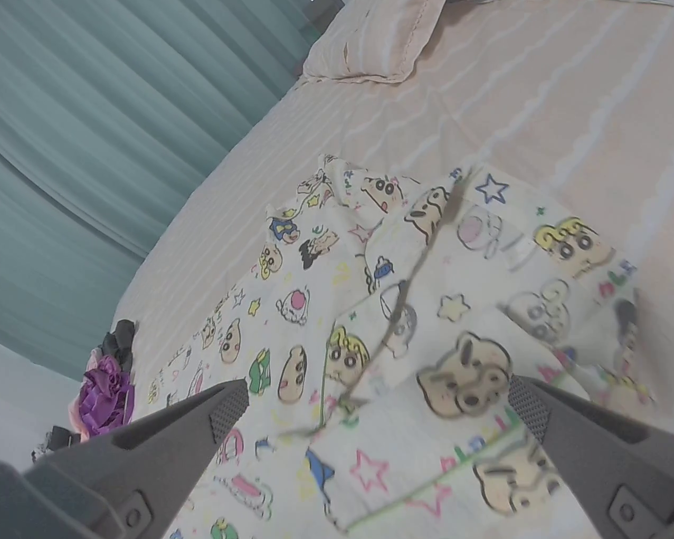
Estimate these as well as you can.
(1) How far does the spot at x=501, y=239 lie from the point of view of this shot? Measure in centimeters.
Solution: It's 16.9 cm away.
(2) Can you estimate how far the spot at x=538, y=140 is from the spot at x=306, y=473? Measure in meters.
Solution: Looks like 0.329 m.
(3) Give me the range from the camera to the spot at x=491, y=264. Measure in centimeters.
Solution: It's about 16.7 cm away.
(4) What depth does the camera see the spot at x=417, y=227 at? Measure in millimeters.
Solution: I'd say 197 mm.
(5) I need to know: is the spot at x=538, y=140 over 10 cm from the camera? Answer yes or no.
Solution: Yes
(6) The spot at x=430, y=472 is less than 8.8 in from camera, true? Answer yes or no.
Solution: Yes
